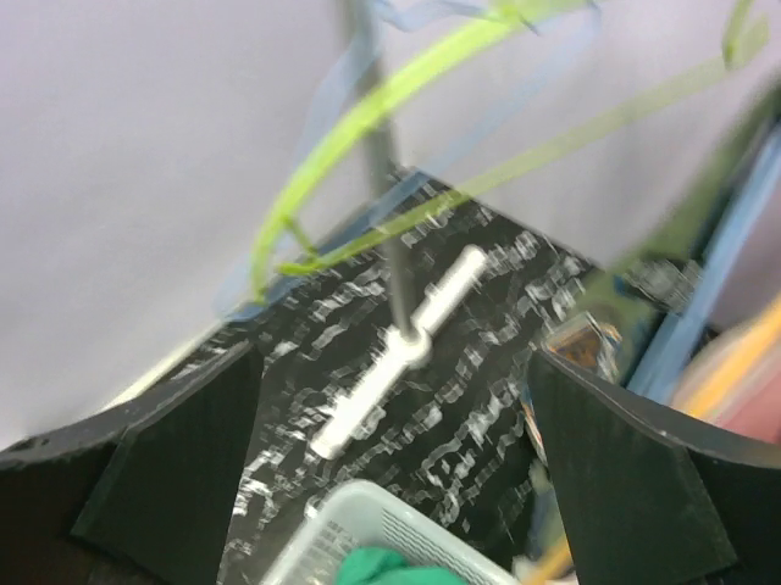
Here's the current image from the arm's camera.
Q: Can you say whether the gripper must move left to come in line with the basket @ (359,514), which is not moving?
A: Yes.
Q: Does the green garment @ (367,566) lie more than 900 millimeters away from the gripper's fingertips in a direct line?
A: No.
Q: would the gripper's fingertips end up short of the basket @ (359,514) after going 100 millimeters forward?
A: No.
